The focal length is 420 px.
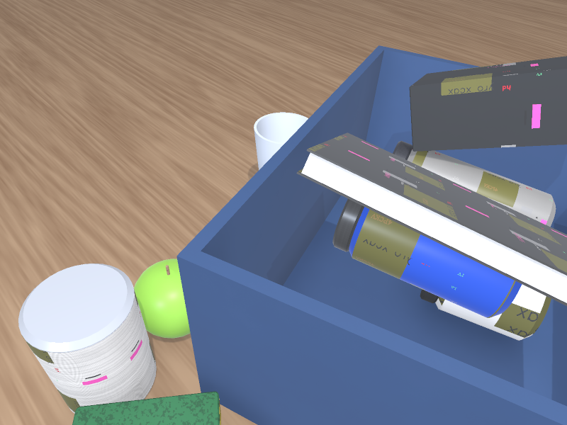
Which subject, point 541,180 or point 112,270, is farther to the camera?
point 541,180

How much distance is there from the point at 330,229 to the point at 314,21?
800mm

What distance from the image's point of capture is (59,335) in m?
0.268

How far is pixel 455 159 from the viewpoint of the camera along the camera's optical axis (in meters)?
0.399

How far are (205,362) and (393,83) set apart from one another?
39.7 centimetres

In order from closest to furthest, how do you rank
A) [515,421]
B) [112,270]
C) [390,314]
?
[515,421]
[112,270]
[390,314]

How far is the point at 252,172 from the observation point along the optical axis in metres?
0.595

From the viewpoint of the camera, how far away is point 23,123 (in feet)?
2.185

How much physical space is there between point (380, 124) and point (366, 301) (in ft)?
0.831

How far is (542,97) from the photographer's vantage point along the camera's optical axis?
33.3 cm

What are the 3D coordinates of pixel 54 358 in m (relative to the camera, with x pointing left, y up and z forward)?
(0.146, -0.093, 0.269)

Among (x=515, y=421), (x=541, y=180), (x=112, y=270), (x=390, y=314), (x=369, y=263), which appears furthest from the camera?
(x=541, y=180)

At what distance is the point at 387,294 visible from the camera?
44.0 centimetres

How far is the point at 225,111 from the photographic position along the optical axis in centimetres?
72.5

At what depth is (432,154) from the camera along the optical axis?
39.8 centimetres

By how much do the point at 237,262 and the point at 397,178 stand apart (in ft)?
0.418

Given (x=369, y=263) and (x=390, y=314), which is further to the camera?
(x=390, y=314)

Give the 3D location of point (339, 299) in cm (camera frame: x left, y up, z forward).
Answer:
(-5.7, -8.9, 43.2)

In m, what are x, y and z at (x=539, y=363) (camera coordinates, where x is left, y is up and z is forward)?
(-0.235, -0.138, 0.388)

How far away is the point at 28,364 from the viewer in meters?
0.368

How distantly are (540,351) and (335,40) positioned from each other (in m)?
0.829

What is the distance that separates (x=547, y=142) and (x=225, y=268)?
0.928ft

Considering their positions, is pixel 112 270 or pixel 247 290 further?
pixel 112 270
